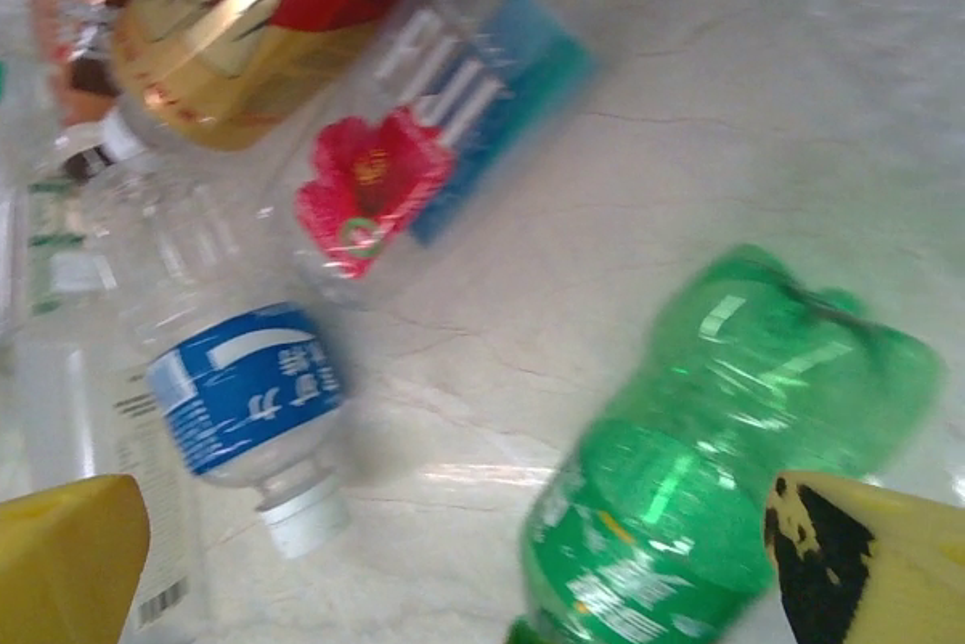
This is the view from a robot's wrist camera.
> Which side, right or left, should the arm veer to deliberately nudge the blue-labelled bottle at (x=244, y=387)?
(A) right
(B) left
(B) left
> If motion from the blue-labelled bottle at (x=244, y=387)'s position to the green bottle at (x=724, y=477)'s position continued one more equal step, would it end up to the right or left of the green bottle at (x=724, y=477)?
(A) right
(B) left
(A) right
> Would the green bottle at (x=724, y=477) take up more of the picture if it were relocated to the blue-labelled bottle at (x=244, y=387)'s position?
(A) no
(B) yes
(A) no
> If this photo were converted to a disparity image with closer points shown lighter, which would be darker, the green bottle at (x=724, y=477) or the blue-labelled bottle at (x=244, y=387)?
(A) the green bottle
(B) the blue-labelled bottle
(B) the blue-labelled bottle
